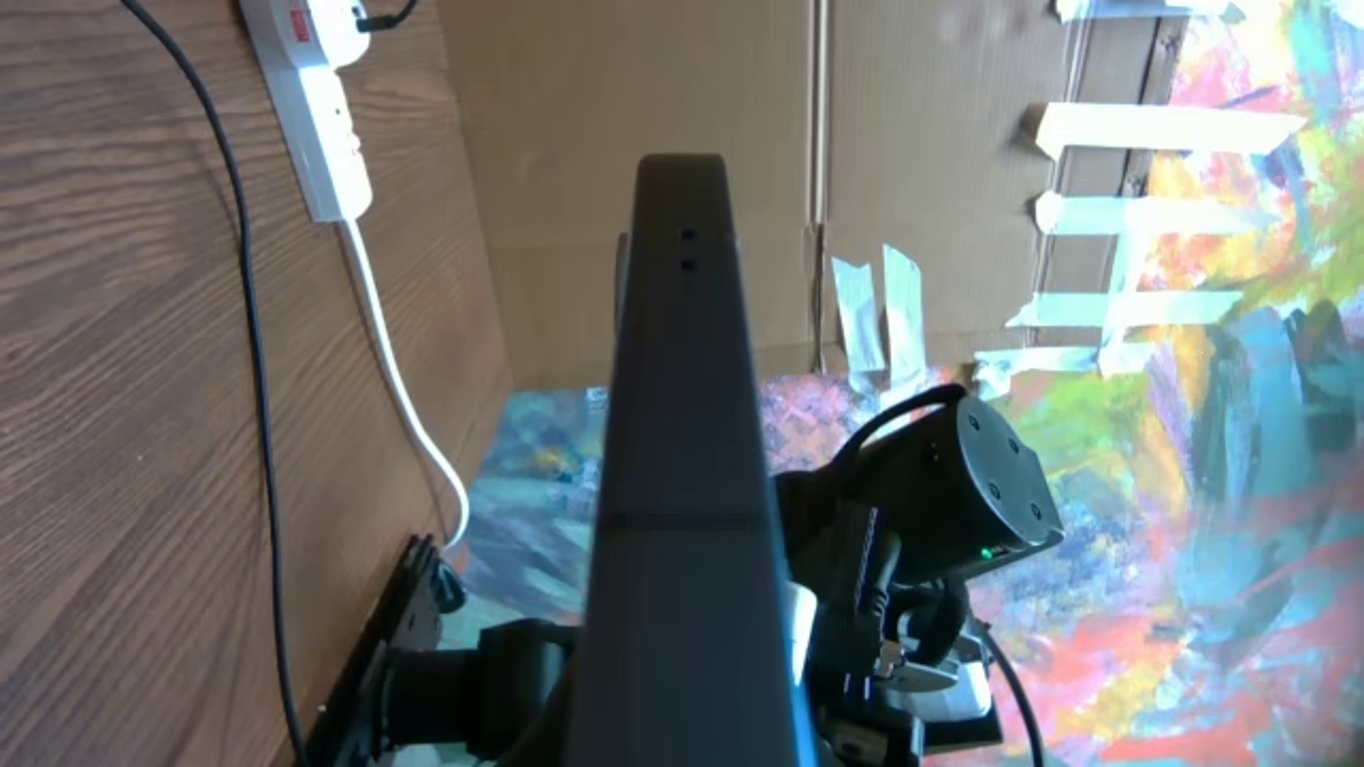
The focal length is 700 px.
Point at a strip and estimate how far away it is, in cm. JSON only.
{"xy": [1119, 126], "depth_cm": 85.5}
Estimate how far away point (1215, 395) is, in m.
1.04
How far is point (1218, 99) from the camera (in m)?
0.84
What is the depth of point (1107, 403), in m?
1.05
